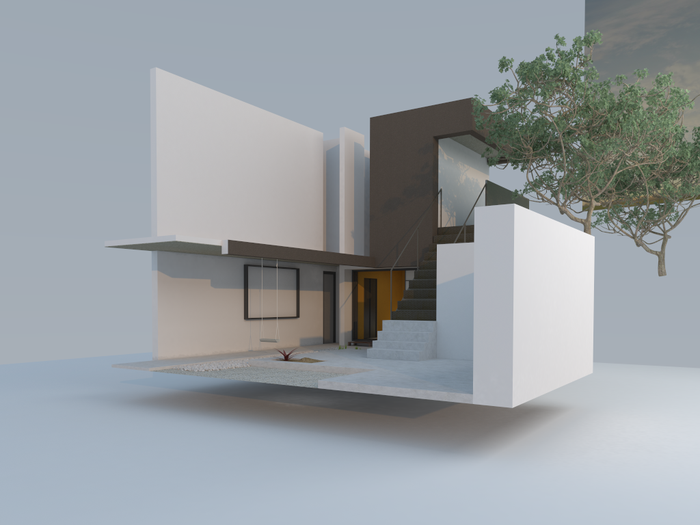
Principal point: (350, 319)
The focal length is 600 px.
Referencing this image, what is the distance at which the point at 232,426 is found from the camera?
905 centimetres

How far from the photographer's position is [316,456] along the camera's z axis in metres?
7.30

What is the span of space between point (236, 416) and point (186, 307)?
3766 mm

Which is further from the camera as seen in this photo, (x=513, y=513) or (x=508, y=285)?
(x=508, y=285)

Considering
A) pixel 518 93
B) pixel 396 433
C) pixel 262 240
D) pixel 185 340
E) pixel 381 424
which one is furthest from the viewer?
pixel 262 240

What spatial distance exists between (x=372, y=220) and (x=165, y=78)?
5.75m

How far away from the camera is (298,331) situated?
1581 centimetres

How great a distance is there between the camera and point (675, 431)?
343 inches

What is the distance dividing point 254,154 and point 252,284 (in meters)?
3.10

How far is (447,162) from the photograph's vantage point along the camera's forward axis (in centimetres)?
1492

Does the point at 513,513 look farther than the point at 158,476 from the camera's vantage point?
No

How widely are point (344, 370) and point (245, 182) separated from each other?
6042 millimetres

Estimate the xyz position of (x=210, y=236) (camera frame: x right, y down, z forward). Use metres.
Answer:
(-3.05, -1.82, 13.21)

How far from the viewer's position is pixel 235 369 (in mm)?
10894

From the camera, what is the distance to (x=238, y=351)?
14.0 meters

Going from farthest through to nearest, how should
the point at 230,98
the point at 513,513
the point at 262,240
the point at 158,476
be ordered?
the point at 262,240 → the point at 230,98 → the point at 158,476 → the point at 513,513

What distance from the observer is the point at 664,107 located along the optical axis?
36.2ft

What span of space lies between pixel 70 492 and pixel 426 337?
7.26 meters

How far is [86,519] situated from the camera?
204 inches

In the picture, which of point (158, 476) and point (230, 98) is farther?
point (230, 98)

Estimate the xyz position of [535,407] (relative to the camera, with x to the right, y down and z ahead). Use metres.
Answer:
(3.28, 1.56, 10.67)

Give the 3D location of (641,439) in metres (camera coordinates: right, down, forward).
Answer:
(3.96, 1.63, 8.20)

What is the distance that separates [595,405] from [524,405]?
4.21ft
